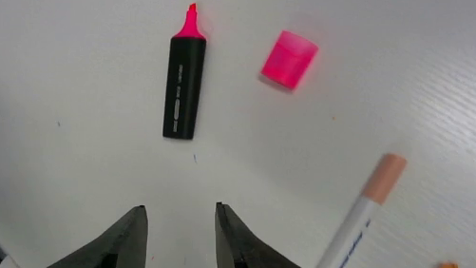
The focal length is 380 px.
the highlighter near column 182, row 86 ahead of fingertips along the gripper's axis - 13 centimetres.
the pen near column 357, row 219 lateral displacement relative to the gripper - Right: 10 centimetres.
